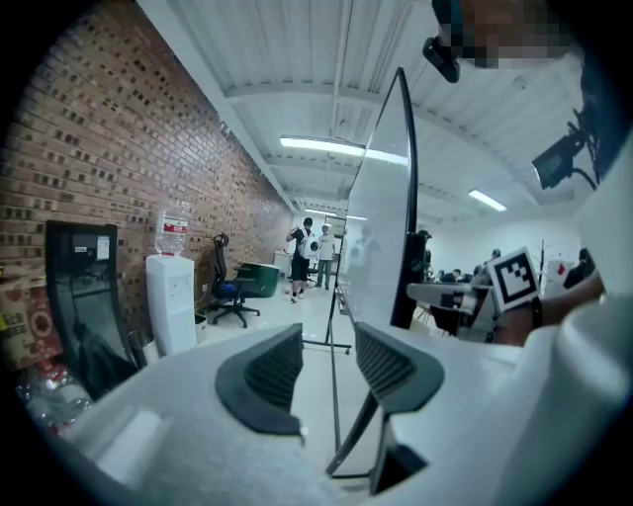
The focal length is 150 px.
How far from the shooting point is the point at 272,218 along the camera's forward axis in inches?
141.48

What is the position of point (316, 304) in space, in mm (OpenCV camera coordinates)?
(-79, 1002, 2641)

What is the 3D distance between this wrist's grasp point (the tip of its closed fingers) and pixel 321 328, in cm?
200.7

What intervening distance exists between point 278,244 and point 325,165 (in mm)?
2749

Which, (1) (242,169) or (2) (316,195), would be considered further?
(2) (316,195)

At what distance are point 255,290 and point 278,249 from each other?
10.254 feet

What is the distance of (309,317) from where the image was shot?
209.1 cm

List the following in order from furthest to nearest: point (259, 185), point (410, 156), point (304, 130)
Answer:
point (259, 185)
point (304, 130)
point (410, 156)

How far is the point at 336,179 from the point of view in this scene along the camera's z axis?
3285 mm

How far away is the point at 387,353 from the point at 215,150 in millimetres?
2052

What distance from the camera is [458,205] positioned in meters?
2.735

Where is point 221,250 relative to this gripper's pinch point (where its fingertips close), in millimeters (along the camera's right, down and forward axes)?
(-1083, -50, 1320)

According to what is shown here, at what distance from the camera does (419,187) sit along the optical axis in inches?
106.56

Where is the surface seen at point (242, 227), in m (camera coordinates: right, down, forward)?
(-1.292, -0.371, 2.285)

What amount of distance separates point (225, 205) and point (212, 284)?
104.4 cm

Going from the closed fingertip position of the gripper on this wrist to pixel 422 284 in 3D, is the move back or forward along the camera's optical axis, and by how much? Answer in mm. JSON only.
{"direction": "forward", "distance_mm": 98}

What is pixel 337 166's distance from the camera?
8.784 feet

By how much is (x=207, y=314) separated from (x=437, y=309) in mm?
2176

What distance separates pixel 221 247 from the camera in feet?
4.712

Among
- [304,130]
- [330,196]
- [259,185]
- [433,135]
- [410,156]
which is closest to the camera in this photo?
[410,156]

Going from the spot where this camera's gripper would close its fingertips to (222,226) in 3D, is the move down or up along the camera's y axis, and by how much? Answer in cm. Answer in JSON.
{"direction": "up", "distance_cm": 36.1}

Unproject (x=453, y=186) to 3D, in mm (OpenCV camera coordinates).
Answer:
(2719, -1321, 2341)

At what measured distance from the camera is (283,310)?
215.2cm

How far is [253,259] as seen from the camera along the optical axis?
9.537 ft

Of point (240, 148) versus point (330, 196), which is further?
point (330, 196)

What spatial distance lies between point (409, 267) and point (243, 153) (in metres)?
2.463
